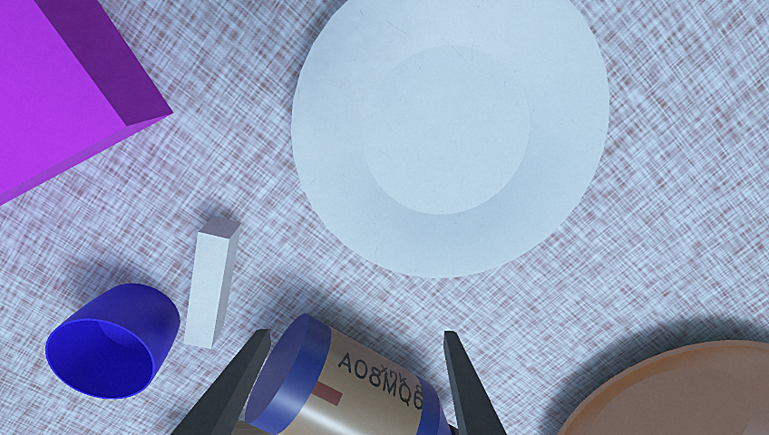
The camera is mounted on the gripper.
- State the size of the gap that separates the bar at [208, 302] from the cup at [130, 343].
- 0.8 centimetres
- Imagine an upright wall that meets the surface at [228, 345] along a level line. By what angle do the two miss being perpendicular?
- 0 degrees
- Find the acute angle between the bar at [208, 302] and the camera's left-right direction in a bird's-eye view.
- 73 degrees
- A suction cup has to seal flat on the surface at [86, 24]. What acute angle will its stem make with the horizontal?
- 0 degrees
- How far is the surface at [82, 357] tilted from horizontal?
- 87 degrees
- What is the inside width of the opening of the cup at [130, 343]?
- 5.2 centimetres
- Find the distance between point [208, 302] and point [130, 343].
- 7.5 centimetres
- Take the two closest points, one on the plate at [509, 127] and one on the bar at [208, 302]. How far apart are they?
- 4.5 centimetres
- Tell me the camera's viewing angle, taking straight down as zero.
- 23 degrees
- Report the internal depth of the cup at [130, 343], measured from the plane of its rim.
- 3.4 centimetres
